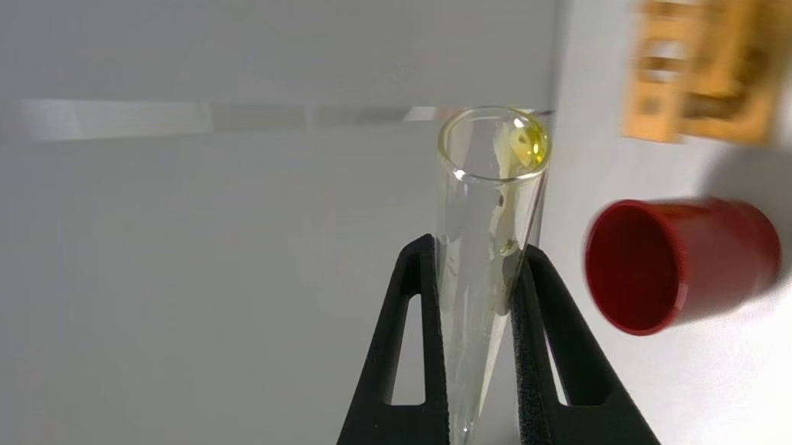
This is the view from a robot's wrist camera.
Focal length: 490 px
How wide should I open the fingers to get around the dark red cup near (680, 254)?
0.069 meters
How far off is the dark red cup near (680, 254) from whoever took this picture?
0.261 meters
